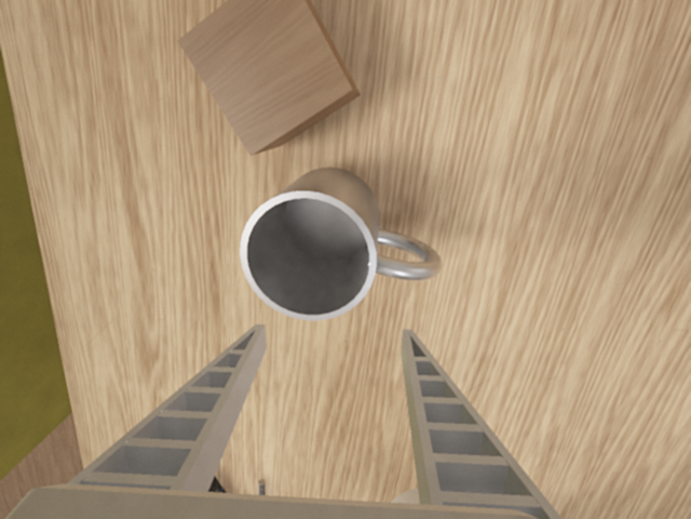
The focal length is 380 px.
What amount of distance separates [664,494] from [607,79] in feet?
1.07

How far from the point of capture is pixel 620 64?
0.21m

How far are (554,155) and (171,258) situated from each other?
0.864 ft

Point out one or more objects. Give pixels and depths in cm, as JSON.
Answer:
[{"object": "block", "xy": [269, 68], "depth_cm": 17.3}, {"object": "mug", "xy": [325, 247], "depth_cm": 25.9}]

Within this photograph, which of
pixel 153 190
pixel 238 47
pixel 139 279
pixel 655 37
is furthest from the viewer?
pixel 139 279

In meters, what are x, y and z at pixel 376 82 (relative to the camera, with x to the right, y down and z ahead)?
(0.018, -0.103, 0.223)

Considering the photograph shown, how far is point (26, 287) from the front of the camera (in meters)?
0.60

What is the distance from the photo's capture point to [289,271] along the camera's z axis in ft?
0.74

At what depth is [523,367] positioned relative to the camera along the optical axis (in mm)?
281

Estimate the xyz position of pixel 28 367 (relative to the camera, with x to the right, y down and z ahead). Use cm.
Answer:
(-51.5, 17.5, 62.2)

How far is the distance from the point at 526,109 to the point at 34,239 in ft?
2.31

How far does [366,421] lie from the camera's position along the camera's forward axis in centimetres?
31.4

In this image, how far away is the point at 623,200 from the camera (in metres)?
0.23

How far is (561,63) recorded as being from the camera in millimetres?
210

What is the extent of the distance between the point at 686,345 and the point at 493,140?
7.76 inches

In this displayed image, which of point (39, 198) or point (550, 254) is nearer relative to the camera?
point (550, 254)

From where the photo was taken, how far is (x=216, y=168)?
25.1cm

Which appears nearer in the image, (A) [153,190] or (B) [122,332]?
(A) [153,190]
